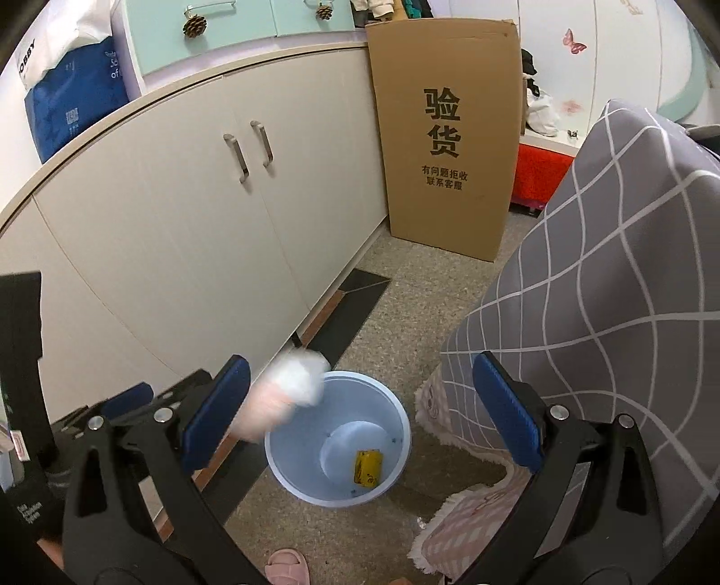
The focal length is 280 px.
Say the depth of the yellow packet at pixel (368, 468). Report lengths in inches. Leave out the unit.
20.0
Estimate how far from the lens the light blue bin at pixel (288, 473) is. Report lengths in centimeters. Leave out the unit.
38.7
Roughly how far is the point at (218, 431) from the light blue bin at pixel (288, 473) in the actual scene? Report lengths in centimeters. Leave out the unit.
43.5
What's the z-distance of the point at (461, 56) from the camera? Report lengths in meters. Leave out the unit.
0.531
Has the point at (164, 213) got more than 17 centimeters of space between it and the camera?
Yes.
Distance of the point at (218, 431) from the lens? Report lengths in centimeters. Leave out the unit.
7.4
